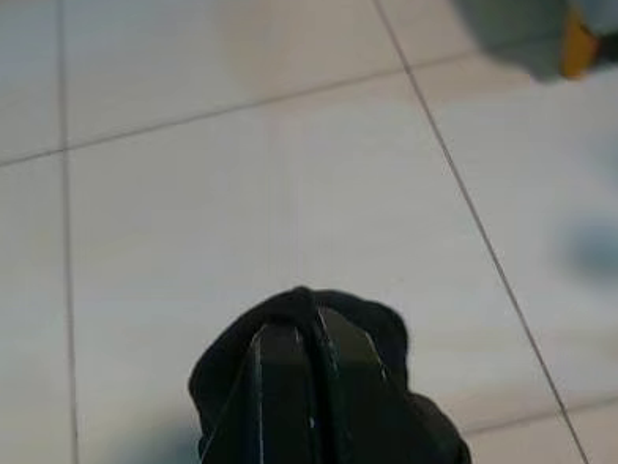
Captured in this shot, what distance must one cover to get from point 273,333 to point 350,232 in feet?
2.393

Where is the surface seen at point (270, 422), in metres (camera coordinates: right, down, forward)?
(-0.005, 0.022, 0.073)

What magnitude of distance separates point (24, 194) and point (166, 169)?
0.676 ft

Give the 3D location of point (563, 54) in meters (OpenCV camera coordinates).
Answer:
(0.345, -0.242, 0.908)

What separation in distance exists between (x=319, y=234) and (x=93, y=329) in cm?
30.7

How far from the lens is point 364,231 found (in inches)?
32.14

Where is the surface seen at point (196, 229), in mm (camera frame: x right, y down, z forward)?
(-149, -3, 834)

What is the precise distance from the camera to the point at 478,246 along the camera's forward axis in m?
0.799

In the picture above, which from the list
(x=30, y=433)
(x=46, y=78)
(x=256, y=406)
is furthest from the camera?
(x=46, y=78)

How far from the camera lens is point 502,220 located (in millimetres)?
817

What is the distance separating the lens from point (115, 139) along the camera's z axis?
909 mm

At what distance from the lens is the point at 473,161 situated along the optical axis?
2.833 ft

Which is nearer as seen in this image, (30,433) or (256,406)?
(256,406)

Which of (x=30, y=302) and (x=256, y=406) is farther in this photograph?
(x=30, y=302)

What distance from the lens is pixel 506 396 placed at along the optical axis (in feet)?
2.273

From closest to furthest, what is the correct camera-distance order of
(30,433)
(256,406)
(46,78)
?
(256,406), (30,433), (46,78)

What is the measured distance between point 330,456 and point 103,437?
71.0 cm

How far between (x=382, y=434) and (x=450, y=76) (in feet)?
3.009

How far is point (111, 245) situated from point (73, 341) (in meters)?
0.136

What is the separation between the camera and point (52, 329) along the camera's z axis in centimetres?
77.9

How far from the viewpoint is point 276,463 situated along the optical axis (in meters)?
0.068

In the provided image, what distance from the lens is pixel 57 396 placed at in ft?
2.421
